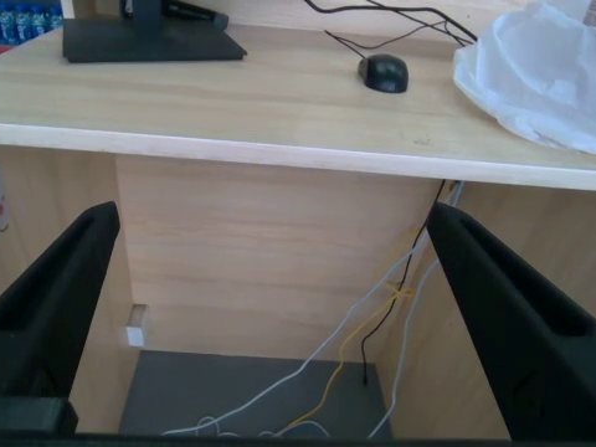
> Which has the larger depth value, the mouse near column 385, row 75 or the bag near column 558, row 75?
mouse
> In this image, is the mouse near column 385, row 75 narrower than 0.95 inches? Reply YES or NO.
NO
